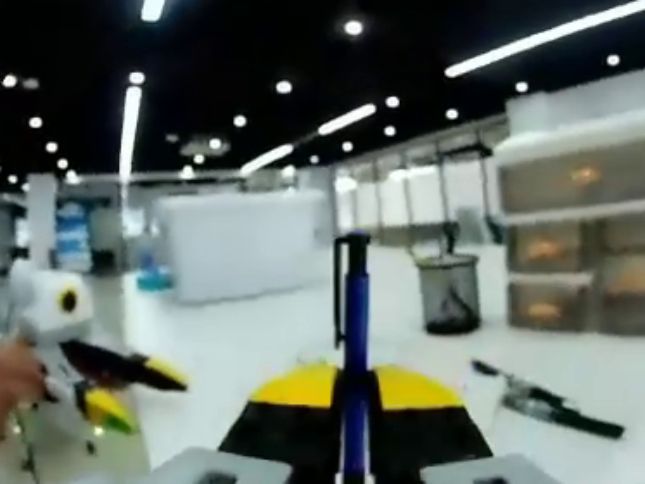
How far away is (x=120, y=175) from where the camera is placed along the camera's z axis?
5.741 meters

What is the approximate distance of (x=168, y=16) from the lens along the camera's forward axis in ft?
8.307

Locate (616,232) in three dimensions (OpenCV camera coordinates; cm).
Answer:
(28.6, 0.0, 27.5)

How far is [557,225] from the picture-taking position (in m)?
0.333

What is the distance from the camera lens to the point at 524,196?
1.196 ft

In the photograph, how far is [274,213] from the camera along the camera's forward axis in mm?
876

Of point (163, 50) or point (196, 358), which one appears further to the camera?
point (163, 50)

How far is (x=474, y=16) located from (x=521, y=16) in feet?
1.708

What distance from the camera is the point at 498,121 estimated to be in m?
5.267

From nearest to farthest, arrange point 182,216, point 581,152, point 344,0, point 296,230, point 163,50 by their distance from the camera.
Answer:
point 581,152
point 182,216
point 296,230
point 344,0
point 163,50

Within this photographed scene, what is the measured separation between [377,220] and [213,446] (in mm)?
5799

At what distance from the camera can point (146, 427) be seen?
0.906 feet

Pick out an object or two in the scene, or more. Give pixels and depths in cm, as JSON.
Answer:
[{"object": "slim blue-and-black pen", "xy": [351, 356], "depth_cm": 11.8}]

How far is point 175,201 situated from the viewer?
75.5 centimetres

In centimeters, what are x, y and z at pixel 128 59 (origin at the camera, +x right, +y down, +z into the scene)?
(-209.8, -181.2, 310.9)

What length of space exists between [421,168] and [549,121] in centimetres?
226.0

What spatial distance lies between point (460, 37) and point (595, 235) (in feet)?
12.700

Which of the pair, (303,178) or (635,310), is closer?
(635,310)
